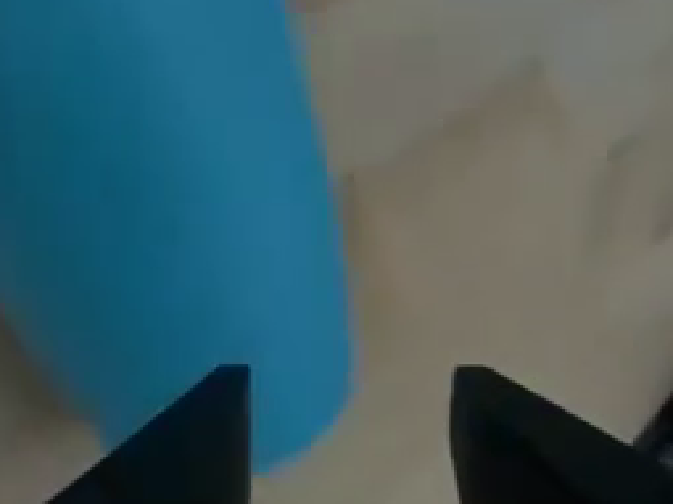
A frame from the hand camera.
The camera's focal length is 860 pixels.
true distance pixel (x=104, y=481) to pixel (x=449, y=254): 21.2 centimeters
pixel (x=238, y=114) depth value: 15.0 centimeters
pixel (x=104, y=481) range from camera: 7.1 centimeters
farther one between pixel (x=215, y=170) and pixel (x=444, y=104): pixel (x=444, y=104)
